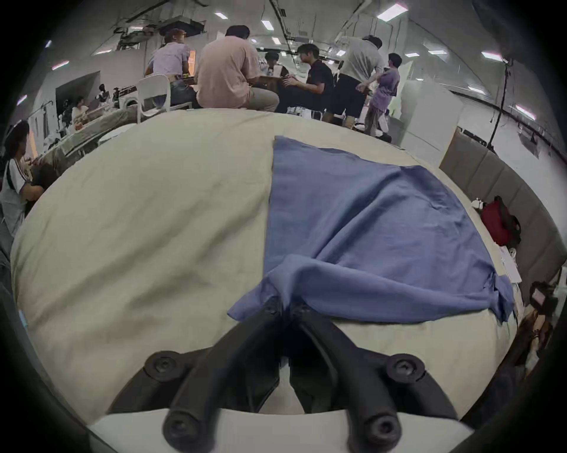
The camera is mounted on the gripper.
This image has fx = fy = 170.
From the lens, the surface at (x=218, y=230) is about 17.0 centimetres away.
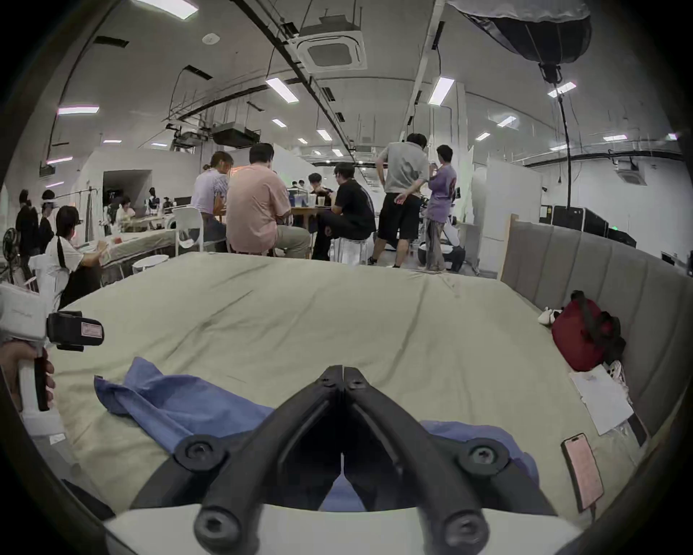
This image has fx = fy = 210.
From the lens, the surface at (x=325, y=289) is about 71.5 centimetres away.
